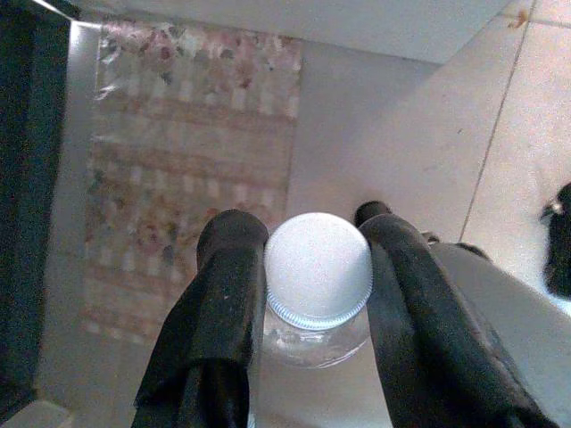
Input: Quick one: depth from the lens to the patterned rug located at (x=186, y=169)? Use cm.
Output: Around 68.1 centimeters
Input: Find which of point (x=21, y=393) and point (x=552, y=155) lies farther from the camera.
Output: Point (x=21, y=393)
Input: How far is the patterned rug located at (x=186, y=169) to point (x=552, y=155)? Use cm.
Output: Around 63.5 centimeters
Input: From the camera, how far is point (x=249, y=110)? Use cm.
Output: Around 65.0 centimeters
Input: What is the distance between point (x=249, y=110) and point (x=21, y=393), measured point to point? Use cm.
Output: Around 76.8 centimeters
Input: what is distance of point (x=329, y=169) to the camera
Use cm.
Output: Around 64.5 centimeters
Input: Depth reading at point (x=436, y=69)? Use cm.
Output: Around 60.1 centimeters
